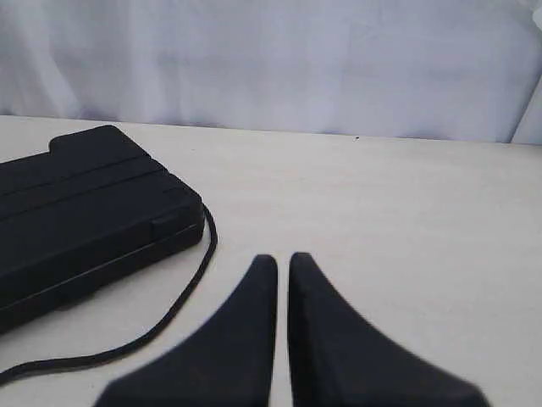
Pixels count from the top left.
If I'm looking through this camera, how far away is the spot at pixel (246, 156)? Give it in inches. Number only.
25.3
If I'm looking through this camera, how far away is the spot at pixel (337, 132)? Give it in inches. Number only.
29.5
If I'm looking through this camera, how far away is the spot at pixel (273, 380)? Give it in inches. Number only.
12.5
If I'm looking through this camera, how far away is the spot at pixel (192, 155)? Give it in inches. Number only.
24.9
If I'm looking through this camera, how far away is the spot at pixel (141, 209)? Give it in inches. Number only.
15.6
